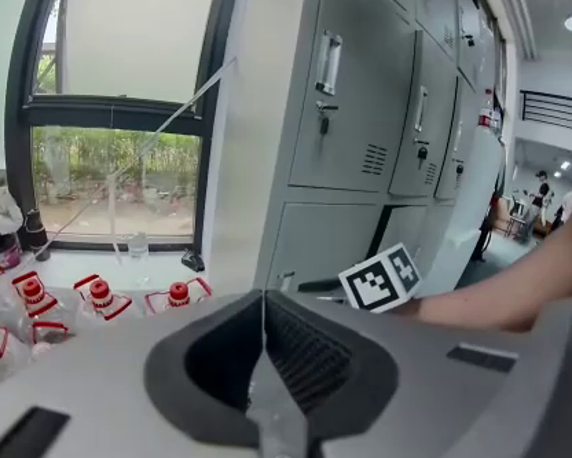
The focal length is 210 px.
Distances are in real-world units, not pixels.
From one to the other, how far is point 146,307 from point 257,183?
0.648 meters

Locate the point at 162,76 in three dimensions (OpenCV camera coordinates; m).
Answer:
(-0.544, -0.668, 0.662)

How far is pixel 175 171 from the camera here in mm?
889

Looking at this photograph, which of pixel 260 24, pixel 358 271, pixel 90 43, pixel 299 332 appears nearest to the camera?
pixel 299 332

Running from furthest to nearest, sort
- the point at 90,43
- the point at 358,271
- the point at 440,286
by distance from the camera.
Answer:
the point at 440,286, the point at 90,43, the point at 358,271

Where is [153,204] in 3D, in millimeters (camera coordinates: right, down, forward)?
(-671, -105, 922)

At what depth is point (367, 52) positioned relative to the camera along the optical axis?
0.299m

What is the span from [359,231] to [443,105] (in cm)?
46.6

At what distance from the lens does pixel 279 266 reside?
16.58 inches

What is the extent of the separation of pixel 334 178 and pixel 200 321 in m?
0.361

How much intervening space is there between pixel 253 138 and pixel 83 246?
1.076m

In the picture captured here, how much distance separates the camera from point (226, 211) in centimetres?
58.7

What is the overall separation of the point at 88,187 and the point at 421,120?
1.328m

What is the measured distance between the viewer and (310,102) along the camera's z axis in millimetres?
294

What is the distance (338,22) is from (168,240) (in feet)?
3.737

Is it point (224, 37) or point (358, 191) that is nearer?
point (358, 191)

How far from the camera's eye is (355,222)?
47.8cm

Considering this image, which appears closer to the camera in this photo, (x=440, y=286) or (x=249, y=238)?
(x=249, y=238)

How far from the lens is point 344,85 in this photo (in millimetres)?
309

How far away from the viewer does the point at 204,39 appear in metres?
0.652

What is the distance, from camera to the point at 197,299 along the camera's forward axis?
2.322 ft

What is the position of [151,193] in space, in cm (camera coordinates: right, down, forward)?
(-66.4, -15.8, 89.2)
